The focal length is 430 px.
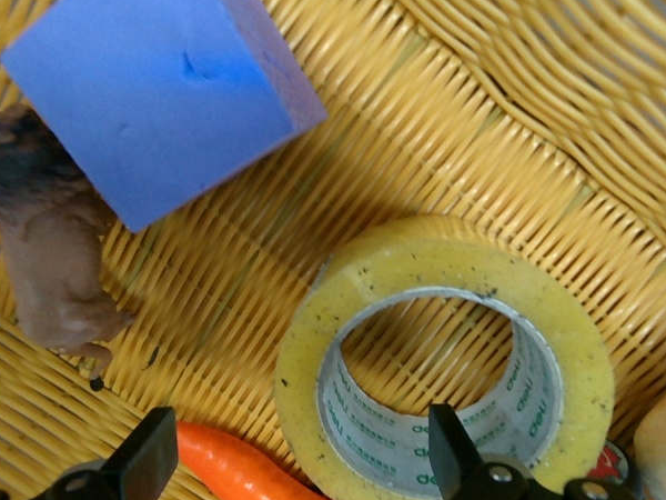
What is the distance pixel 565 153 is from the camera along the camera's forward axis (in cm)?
15.5

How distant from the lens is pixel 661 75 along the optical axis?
11.2 centimetres

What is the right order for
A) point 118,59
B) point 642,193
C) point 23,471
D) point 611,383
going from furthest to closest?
point 23,471
point 642,193
point 611,383
point 118,59

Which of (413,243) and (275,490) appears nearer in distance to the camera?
(413,243)

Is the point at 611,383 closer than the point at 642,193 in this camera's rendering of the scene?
Yes

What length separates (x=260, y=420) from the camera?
19.6 cm

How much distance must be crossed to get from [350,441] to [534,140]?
12.9 cm

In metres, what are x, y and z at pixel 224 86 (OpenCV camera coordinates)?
(-0.027, -0.040, 0.105)

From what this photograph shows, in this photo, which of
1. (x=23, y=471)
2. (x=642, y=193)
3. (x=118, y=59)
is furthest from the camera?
(x=23, y=471)

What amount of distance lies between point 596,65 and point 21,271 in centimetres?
18.5

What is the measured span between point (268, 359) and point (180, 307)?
44 millimetres

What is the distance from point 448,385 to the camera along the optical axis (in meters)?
0.180

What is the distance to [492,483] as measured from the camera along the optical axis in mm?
100

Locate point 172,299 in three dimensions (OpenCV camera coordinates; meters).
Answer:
(-0.070, 0.021, 0.186)

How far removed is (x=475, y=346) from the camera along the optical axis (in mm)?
175

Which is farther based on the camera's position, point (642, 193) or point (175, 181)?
point (642, 193)

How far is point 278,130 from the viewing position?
4.27 inches

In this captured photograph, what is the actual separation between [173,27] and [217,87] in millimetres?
16

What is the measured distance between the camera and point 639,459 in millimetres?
163

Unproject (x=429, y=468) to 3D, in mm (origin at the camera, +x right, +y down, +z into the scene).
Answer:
(37, 83, 162)

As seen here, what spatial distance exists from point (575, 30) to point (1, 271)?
0.777ft

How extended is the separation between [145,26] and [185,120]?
2.3 centimetres

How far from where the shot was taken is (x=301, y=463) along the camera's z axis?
150 mm
